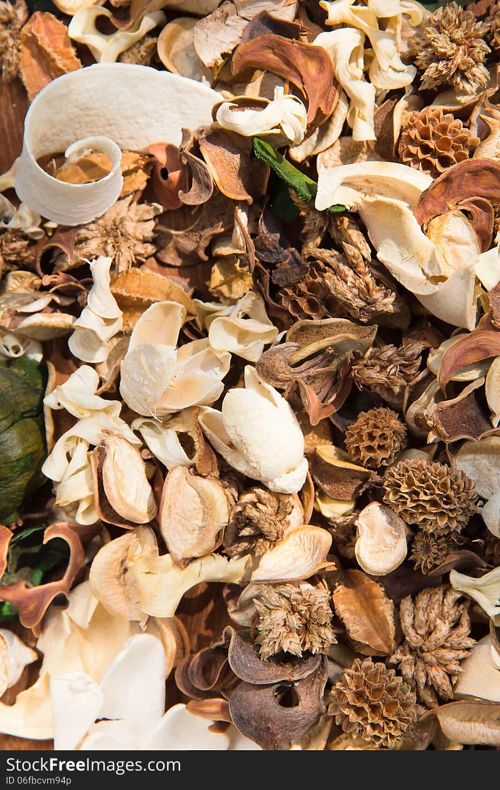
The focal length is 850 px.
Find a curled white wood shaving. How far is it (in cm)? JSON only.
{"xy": [103, 131], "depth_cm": 34.7}
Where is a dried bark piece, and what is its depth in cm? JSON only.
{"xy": [295, 70], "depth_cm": 32.3}
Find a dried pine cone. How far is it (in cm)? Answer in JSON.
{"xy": [433, 642], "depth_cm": 30.8}
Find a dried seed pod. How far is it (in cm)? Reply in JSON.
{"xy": [192, 514], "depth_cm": 32.5}
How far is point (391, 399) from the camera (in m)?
0.323
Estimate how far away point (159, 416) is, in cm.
33.2
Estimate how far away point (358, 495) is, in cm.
32.6
